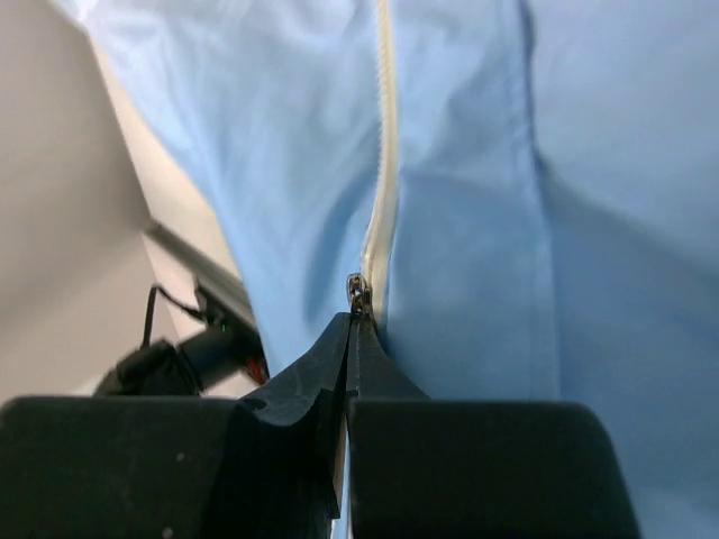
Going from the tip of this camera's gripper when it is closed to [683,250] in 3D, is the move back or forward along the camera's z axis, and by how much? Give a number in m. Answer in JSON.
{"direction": "back", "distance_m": 0.020}

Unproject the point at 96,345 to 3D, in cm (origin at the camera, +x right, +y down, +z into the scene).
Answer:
(-43.9, 12.7, 70.0)

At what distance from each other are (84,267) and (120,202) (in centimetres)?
11.1

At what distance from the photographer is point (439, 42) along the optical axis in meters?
0.16

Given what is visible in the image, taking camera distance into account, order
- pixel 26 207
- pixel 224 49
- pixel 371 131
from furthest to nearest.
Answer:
pixel 26 207 > pixel 224 49 > pixel 371 131

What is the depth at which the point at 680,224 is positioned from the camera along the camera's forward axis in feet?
0.41

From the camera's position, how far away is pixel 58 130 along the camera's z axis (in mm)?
568

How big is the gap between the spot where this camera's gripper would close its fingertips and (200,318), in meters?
0.47

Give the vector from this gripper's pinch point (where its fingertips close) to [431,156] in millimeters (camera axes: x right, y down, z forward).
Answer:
(30, -61, 18)

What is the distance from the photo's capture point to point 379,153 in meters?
0.19

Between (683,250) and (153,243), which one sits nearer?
(683,250)

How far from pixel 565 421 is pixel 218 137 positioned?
25.0 centimetres

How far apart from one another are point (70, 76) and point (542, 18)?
627 millimetres

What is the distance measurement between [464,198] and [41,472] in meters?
0.15

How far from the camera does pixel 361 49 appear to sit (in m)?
0.19

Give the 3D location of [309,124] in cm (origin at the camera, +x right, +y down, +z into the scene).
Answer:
(-2.9, -6.9, 21.2)

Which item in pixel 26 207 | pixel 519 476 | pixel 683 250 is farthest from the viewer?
pixel 26 207

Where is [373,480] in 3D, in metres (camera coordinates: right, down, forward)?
(0.000, 0.016, 0.032)

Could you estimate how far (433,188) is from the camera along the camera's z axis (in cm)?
16.9

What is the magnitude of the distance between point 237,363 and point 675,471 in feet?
1.37

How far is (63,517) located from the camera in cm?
2.9

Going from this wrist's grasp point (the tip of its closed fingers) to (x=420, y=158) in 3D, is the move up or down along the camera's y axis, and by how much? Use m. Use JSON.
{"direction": "up", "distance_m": 0.060}

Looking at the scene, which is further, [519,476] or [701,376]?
[701,376]

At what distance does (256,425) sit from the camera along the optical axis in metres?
0.04

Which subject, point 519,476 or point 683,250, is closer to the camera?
point 519,476

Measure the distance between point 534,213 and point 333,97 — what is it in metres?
0.11

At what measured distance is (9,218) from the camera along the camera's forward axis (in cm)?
56.6
